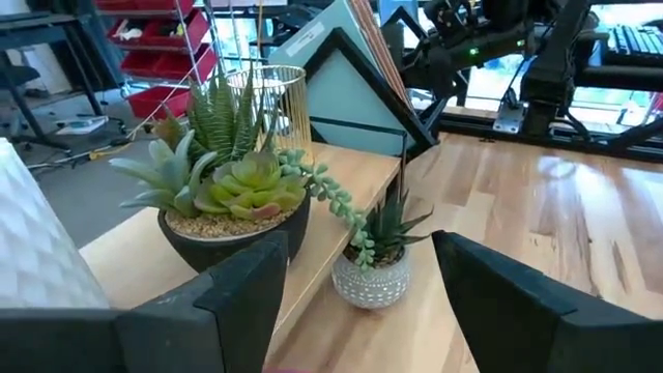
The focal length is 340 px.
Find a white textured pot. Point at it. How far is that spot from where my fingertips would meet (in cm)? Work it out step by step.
Where the fingertips would meet: pixel (365, 248), depth ≈ 11.0 cm
White textured pot: pixel (371, 289), depth ≈ 37.3 cm
Forward = object depth - fingertip depth = 37.3 - 11.0 = 26.3 cm
Right of the fingertips ≈ 3.1 cm
Down from the fingertips ≈ 9.1 cm
Distance = √(forward² + right² + down²) = √(26.3² + 3.1² + 9.1²) = 28.0 cm
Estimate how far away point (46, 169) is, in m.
2.682
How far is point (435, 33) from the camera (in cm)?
50.3
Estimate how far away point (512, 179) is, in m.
0.605
